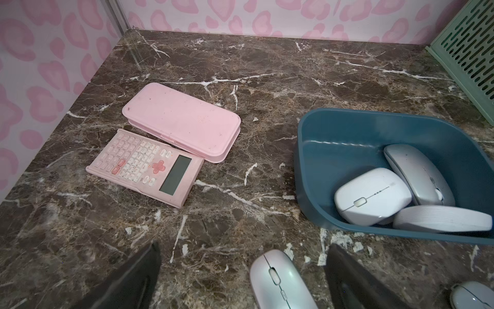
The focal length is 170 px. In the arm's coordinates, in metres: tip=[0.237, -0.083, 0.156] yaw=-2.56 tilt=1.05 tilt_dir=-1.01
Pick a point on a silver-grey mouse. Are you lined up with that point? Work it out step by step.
Silver-grey mouse: pixel (412, 165)
Where the gripper would land if lowered vertically: (237, 264)
Gap right in the picture ~ 0.263 m
Gap up in the picture ~ 0.119 m
Picture right, in the arm's axes = (cos(yaw), sin(yaw)) = (cos(-2.56), sin(-2.56)) = (-0.836, -0.549)
Picture up, in the arm's axes = (-sin(yaw), cos(yaw)) = (0.549, -0.836)
Move = gap right * picture right + gap up * picture up = 0.263 * (-0.836, -0.549) + 0.119 * (0.549, -0.836) = (-0.155, -0.244) m
Target = tip + move = (0.237, -0.083) + (-0.155, -0.244) = (0.082, -0.327) m
Distance to move = sqrt((-0.155)**2 + (-0.244)**2) = 0.289 m
Lined up (within 0.02 m)? 0.289 >= 0.02, so no
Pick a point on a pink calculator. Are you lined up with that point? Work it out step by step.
Pink calculator: pixel (138, 162)
Where the gripper would land if lowered vertically: (237, 264)
Gap right in the picture ~ -0.155 m
Gap up in the picture ~ 0.126 m
Picture right, in the arm's axes = (cos(yaw), sin(yaw)) = (cos(-2.56), sin(-2.56)) = (-0.836, -0.549)
Picture up, in the arm's axes = (-sin(yaw), cos(yaw)) = (0.549, -0.836)
Move = gap right * picture right + gap up * picture up = -0.155 * (-0.836, -0.549) + 0.126 * (0.549, -0.836) = (0.199, -0.020) m
Target = tip + move = (0.237, -0.083) + (0.199, -0.020) = (0.436, -0.103) m
Distance to move = sqrt(0.199**2 + (-0.020)**2) = 0.200 m
Lined up (within 0.02 m)? 0.200 >= 0.02, so no
